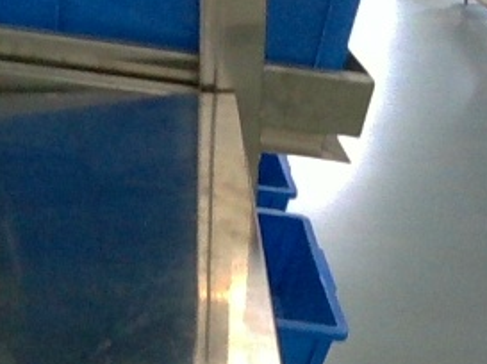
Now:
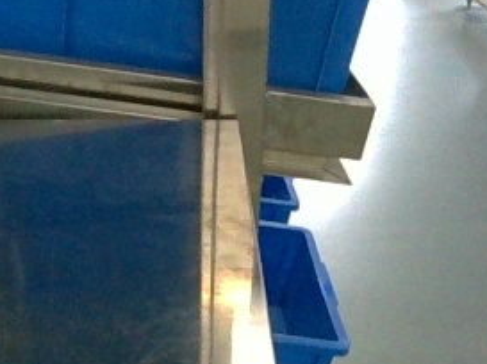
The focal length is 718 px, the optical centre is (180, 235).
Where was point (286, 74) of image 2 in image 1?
[283, 48]
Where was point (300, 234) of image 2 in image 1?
[298, 221]
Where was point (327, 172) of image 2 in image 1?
[325, 150]
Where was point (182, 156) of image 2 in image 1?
[179, 128]
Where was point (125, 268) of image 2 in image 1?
[120, 233]
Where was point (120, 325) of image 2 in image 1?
[114, 287]
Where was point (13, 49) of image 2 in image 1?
[6, 24]
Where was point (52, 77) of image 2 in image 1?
[46, 51]
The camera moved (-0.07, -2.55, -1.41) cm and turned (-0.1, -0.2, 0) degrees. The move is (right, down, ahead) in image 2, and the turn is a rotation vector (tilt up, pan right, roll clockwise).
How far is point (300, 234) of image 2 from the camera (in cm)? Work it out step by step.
In image 1: (298, 221)
Lens distortion: small
Without the rotation = (298, 221) rotated by (0.1, 0.2, 0) degrees = (301, 220)
Parallax in y = 220 - 234 = -14 px
Pixels from centre = 220 - 235 = -15 px
Depth = (focal length · move down - pixels from centre · move ahead) / parallax = (718 · (-2.55) - (-15) · (-1.41)) / (-14) = (-1830.9 - 21.15) / (-14) = -1852.05 / (-14) = 132.3 cm
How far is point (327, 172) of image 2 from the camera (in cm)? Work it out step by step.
In image 1: (325, 150)
Lens distortion: small
Without the rotation = (325, 150) rotated by (0.1, 0.2, 0) degrees = (328, 149)
Parallax in y = 149 - 172 = -23 px
Pixels from centre = 149 - 235 = -86 px
Depth = (focal length · move down - pixels from centre · move ahead) / parallax = (718 · (-2.55) - (-86) · (-1.41)) / (-23) = (-1830.9 - 121.26) / (-23) = -1952.16 / (-23) = 84.9 cm
